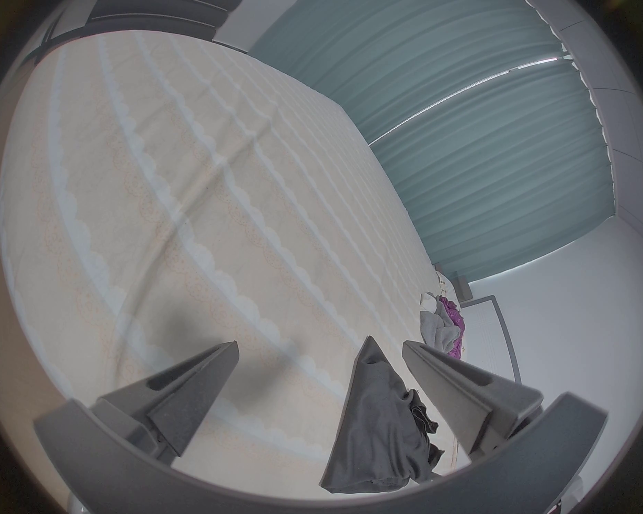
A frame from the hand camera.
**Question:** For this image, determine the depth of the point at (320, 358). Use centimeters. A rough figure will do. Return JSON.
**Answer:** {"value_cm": 19}

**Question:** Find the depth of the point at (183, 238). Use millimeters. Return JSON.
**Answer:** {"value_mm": 122}

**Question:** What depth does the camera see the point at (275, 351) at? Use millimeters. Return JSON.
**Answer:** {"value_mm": 150}

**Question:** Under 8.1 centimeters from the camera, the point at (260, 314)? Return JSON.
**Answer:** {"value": false}

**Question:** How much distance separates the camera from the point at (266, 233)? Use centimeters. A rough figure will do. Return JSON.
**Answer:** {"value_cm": 19}

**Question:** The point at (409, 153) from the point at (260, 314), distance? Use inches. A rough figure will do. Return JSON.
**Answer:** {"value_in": 64}

